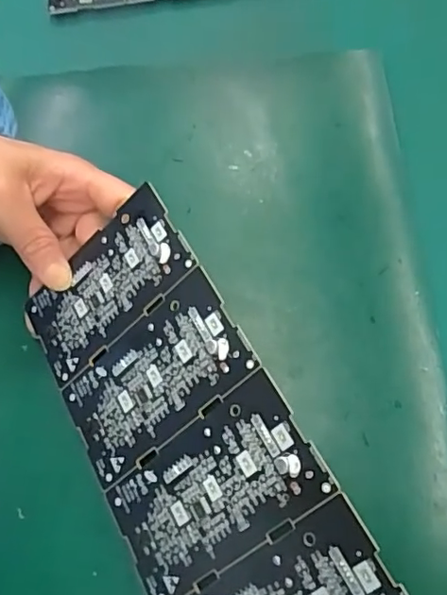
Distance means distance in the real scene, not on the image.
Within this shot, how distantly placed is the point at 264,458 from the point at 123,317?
98 mm

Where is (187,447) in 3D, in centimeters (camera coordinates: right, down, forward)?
(-1.5, 6.5, 23.7)

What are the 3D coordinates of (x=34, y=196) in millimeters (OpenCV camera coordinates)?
(-95, -50, 290)

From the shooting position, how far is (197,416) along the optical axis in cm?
23.6

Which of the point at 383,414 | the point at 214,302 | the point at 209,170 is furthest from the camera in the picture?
the point at 209,170

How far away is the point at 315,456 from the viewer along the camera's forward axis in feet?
0.676

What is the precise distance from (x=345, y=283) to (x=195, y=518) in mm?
152

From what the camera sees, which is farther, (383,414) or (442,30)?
(442,30)

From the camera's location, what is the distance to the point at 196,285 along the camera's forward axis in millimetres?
249

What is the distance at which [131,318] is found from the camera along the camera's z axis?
10.46 inches

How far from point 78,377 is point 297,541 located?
0.132 meters

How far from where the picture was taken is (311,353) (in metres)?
0.301

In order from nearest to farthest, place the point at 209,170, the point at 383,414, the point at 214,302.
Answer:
the point at 214,302 → the point at 383,414 → the point at 209,170

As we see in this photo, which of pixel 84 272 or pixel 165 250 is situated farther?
pixel 84 272

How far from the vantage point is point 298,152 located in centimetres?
34.8

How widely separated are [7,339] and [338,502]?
0.208 meters

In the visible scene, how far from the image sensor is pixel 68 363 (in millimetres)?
281

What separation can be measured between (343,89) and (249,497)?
0.266 m

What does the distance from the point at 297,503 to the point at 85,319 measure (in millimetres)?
139

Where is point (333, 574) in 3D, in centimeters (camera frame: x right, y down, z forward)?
(4.0, 10.0, 19.5)

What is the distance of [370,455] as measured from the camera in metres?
0.274

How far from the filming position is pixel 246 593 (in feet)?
0.689

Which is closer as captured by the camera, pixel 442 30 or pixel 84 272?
pixel 84 272
